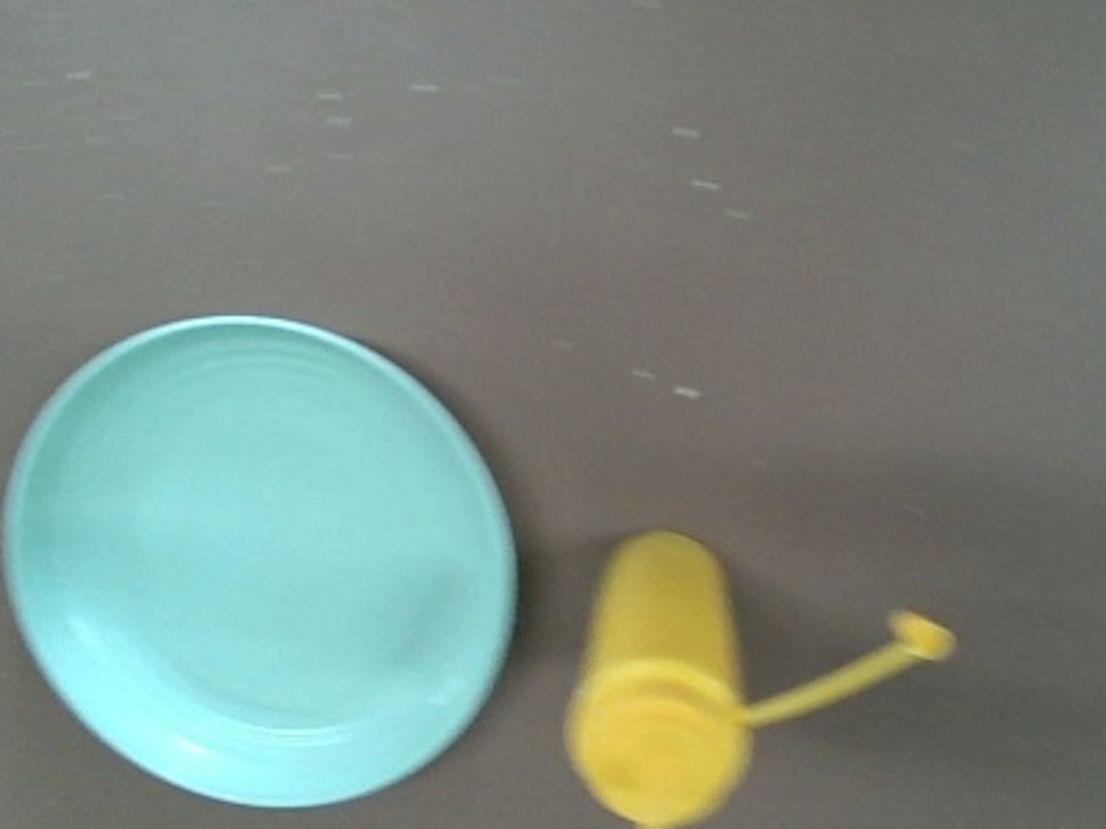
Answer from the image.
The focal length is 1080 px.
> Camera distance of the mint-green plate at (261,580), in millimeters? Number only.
437
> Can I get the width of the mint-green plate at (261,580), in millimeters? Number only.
198
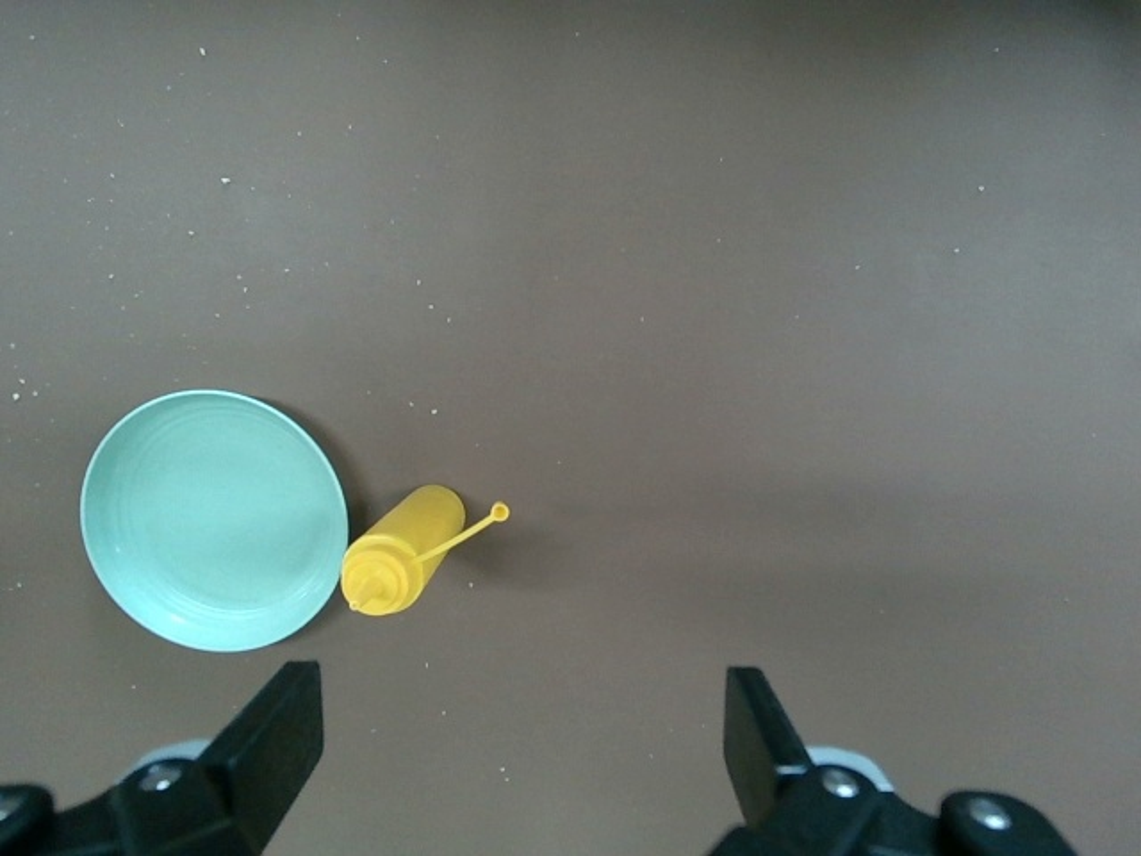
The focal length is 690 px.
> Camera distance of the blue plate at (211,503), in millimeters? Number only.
524
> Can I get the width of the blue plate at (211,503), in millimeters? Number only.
196
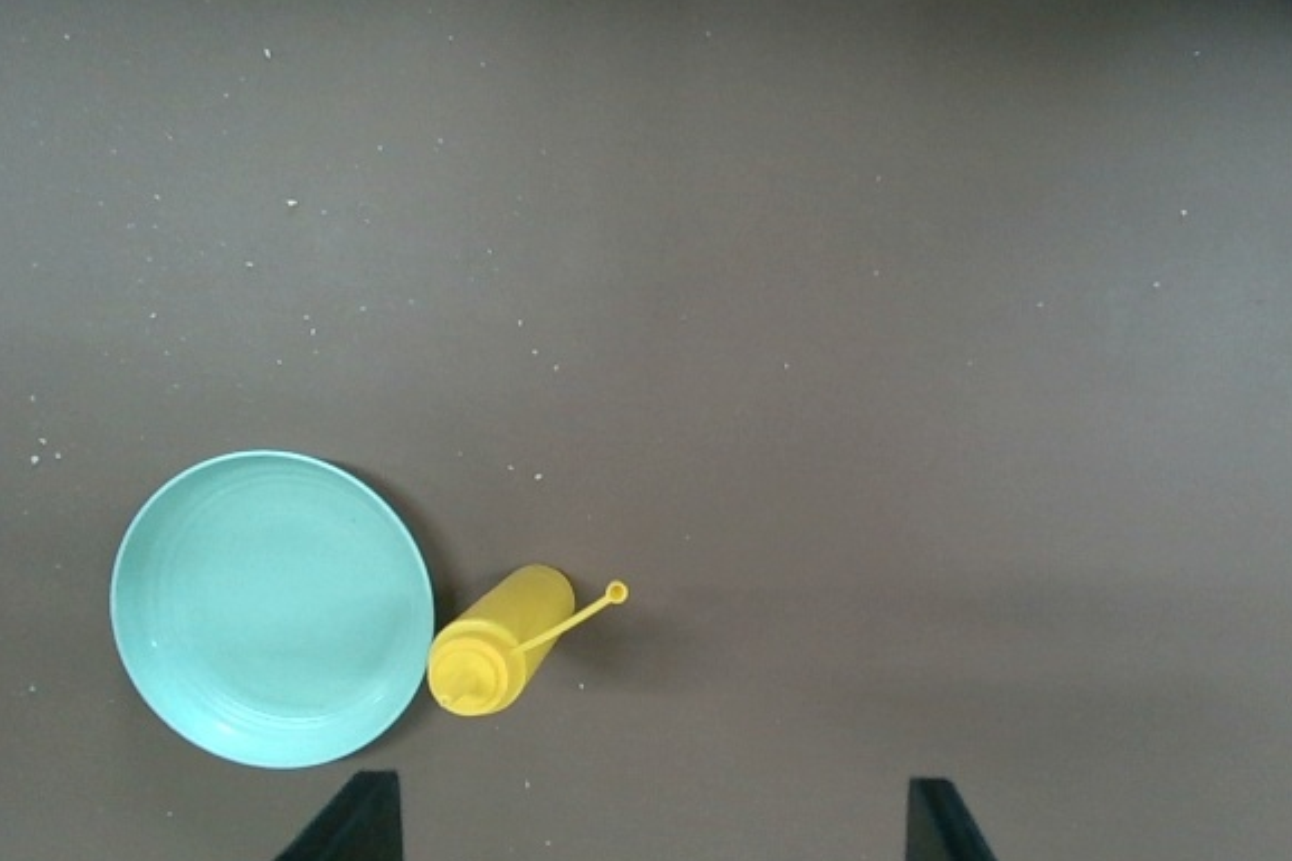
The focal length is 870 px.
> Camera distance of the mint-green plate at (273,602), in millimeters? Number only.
546
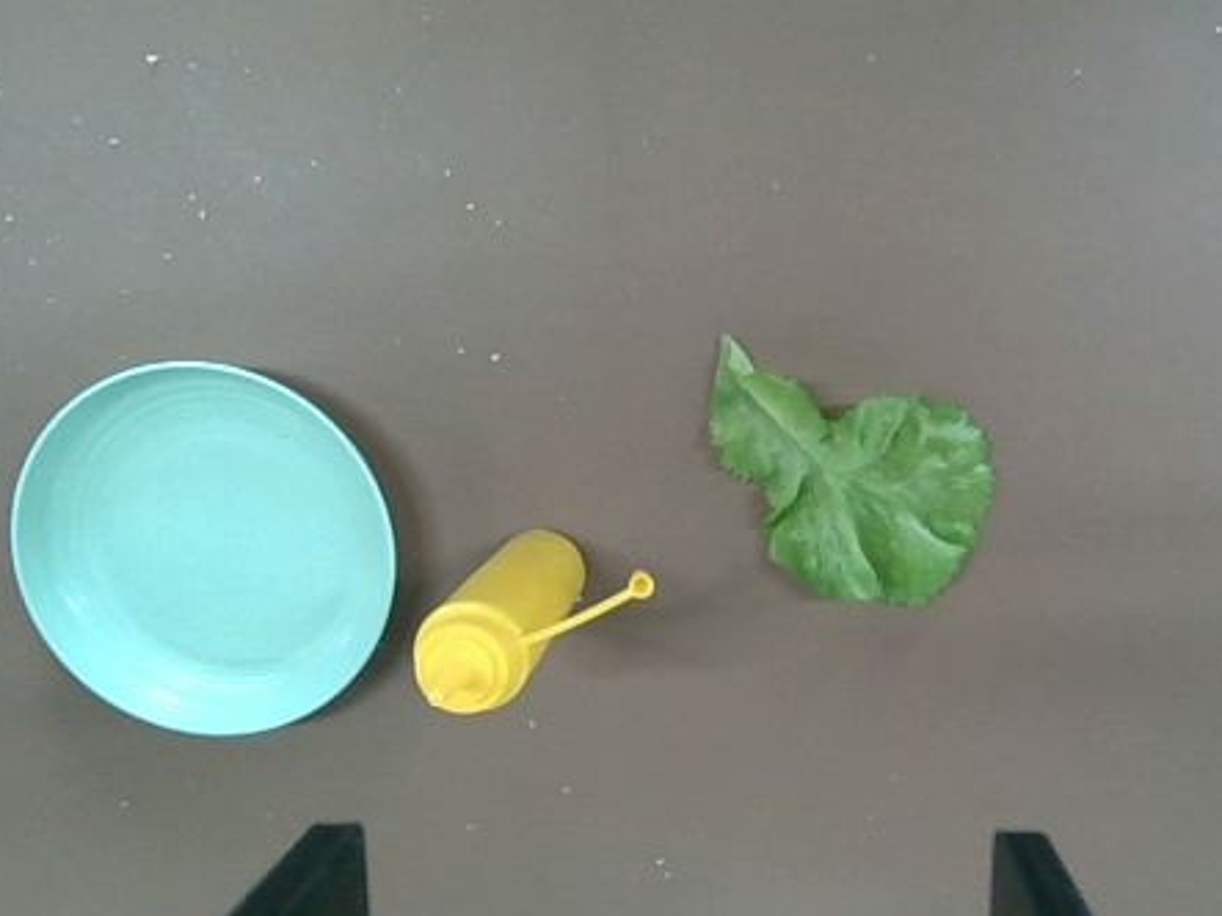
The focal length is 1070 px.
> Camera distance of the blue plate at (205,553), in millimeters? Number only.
568
